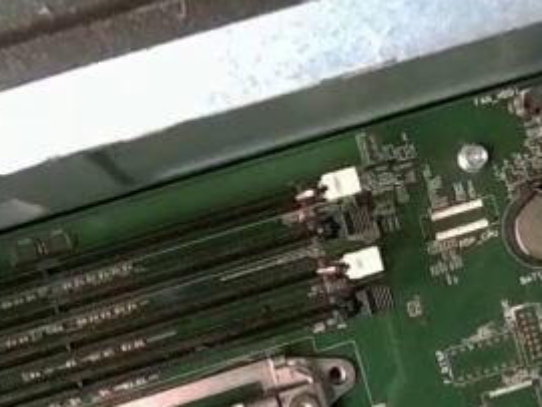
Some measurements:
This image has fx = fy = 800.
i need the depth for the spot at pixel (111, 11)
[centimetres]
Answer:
6.6 cm
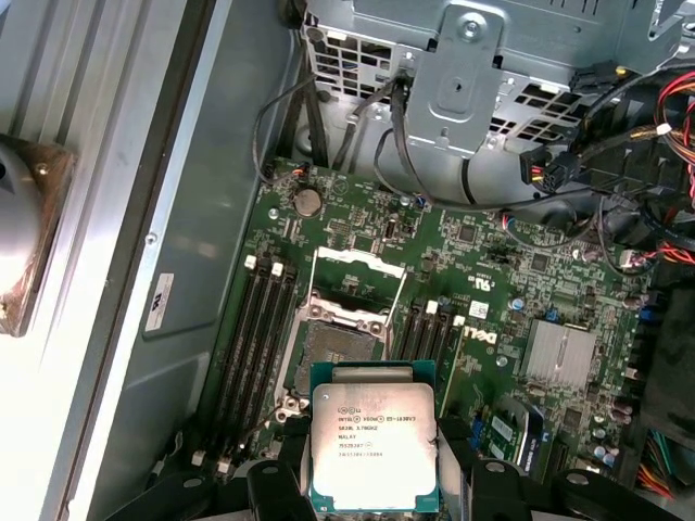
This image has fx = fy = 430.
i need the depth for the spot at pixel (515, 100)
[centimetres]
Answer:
27.8 cm
